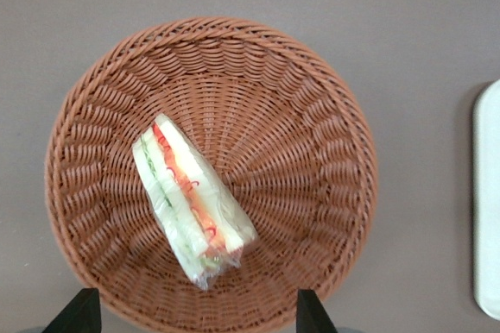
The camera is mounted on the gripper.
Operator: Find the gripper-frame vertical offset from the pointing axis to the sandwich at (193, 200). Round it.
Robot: From the hand camera's perspective, the sandwich at (193, 200) is offset from the gripper centerline by 0.03 meters up.
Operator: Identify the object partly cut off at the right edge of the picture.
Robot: It is a smooth, white object with rounded corners, only partly in view.
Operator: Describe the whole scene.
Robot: A round, brown woven basket sits on a plain grey surface, with a sandwich in clear wrapping inside it. A white object with rounded corners is partly visible at the right, and two dark gripper fingers show at the bottom edge.
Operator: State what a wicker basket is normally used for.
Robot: It is normally used for holding, storing or carrying things such as food.
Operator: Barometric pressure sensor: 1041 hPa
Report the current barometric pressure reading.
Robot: 1041 hPa
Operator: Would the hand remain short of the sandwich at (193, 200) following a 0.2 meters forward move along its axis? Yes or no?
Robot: No
